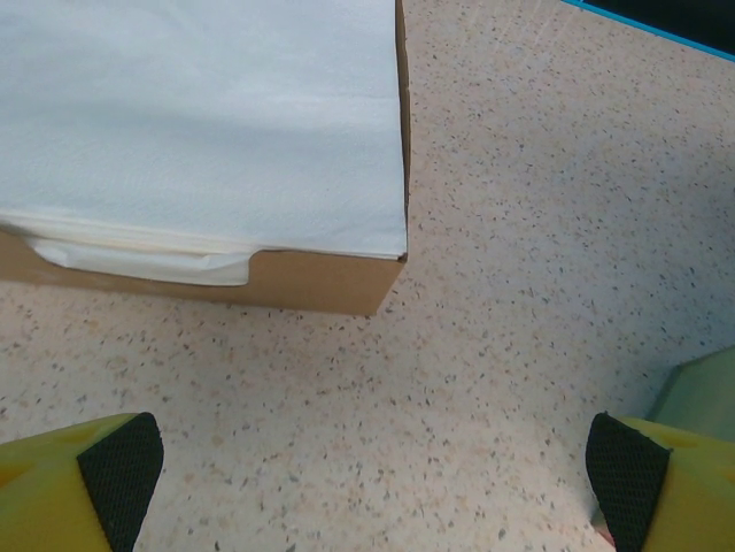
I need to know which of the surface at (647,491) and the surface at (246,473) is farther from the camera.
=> The surface at (246,473)
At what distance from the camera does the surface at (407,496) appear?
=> 0.195 m
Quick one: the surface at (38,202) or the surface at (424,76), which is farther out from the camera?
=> The surface at (424,76)
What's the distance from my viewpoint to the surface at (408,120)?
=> 0.215 m
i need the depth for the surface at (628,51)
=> 0.400 m
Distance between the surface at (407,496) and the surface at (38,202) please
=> 0.186 m
